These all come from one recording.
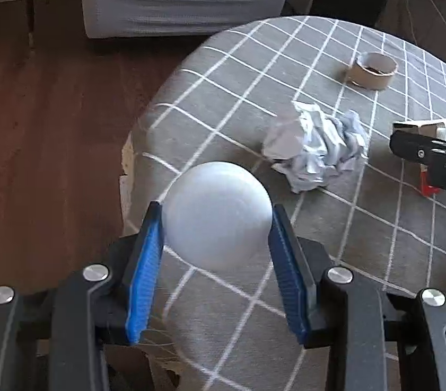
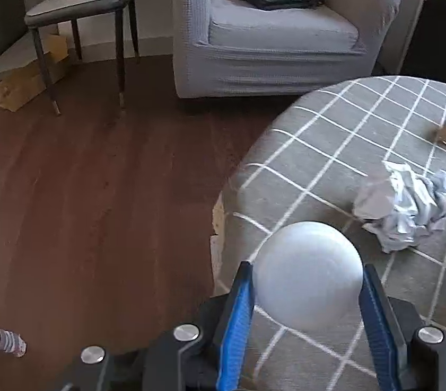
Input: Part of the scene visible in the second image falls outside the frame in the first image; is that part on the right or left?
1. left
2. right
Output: 1.
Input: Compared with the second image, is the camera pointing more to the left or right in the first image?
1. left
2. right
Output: 2.
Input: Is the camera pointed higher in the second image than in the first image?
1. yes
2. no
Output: 1.
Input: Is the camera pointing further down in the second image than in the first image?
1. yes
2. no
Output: 2.
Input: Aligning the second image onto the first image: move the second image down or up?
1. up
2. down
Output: 1.
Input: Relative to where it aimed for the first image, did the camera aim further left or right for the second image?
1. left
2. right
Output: 1.
